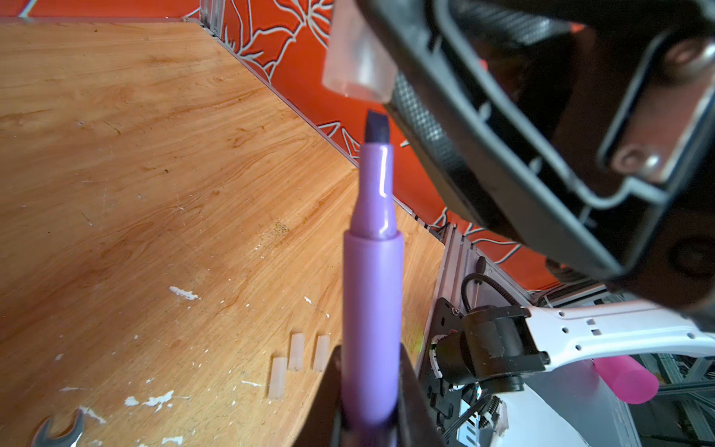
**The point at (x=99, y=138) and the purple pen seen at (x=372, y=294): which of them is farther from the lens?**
The point at (x=99, y=138)

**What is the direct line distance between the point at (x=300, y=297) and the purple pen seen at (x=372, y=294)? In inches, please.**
Approx. 12.0 inches

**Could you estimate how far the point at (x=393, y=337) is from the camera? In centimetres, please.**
Approx. 6.0 centimetres

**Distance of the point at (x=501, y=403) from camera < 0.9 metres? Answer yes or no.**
Yes

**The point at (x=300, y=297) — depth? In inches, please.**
Approx. 13.2 inches

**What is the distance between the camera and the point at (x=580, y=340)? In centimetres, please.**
Approx. 27.6 centimetres

